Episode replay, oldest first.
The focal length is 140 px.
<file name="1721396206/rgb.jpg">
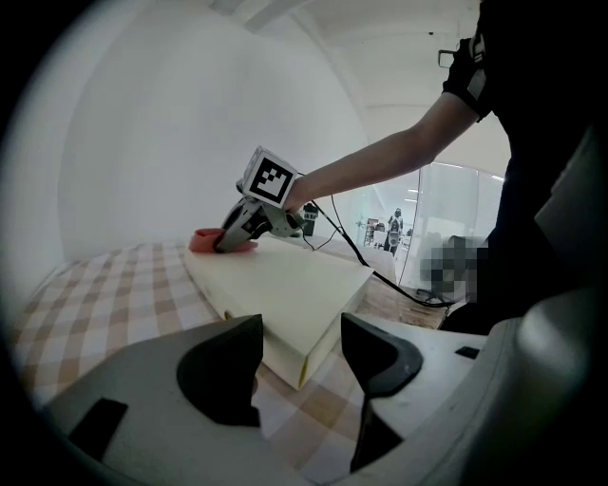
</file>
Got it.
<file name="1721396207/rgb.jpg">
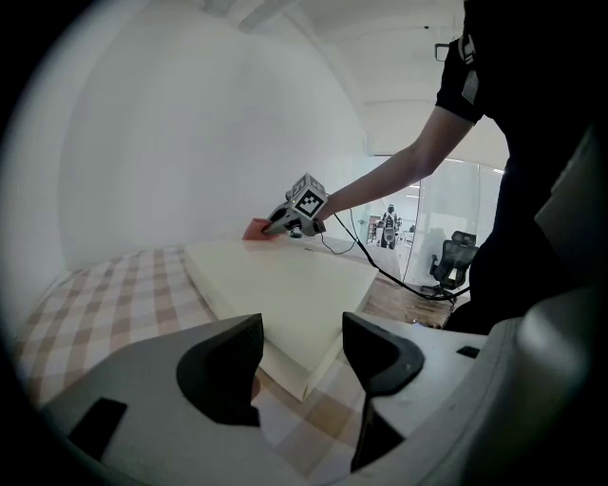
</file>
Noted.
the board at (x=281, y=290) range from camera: 0.138 m
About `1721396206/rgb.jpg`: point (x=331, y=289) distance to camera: 0.145 m
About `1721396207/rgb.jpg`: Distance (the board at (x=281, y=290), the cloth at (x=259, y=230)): 0.290 m
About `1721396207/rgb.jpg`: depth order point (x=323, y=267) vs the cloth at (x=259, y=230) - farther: the cloth at (x=259, y=230)
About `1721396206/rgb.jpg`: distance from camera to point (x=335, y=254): 0.566 m
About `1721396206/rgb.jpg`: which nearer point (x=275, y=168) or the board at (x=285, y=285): the board at (x=285, y=285)
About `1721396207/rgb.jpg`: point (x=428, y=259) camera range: 2.084 m
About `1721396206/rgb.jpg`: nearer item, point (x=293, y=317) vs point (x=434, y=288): point (x=293, y=317)
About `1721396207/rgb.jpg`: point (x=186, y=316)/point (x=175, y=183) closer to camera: point (x=186, y=316)
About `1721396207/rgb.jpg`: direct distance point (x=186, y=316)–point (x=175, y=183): 0.458 m
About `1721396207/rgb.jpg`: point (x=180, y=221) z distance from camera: 0.411 m
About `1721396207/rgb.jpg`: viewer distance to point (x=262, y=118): 0.554 m
